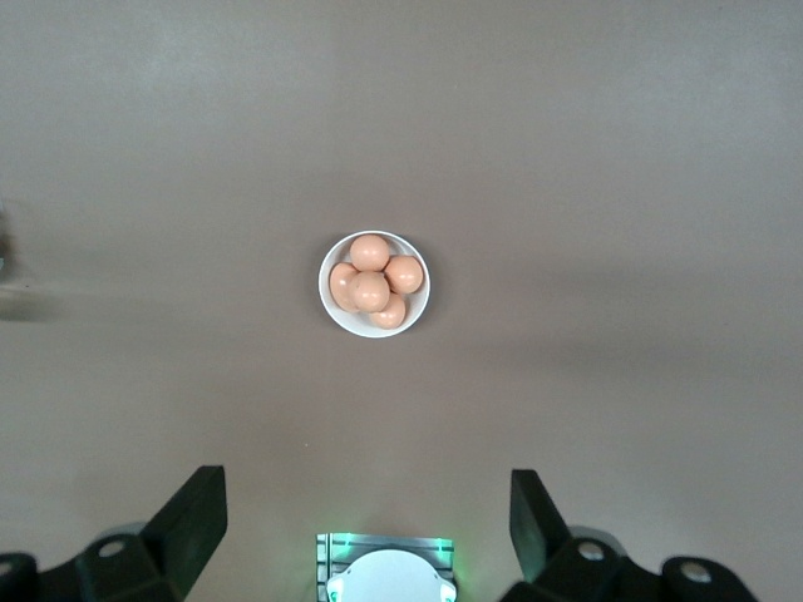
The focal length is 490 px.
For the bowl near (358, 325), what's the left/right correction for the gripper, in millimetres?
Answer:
Should be 38 mm to the left.
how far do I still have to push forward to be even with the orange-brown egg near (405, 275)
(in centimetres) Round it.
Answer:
I'd say 36 cm.
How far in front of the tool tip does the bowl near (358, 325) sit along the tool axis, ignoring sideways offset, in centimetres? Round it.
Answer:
Around 38 cm to go.
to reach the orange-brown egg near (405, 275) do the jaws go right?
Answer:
yes
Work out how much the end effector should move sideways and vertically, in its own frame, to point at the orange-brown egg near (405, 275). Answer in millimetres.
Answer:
Go 16 mm to the right and 48 mm up.
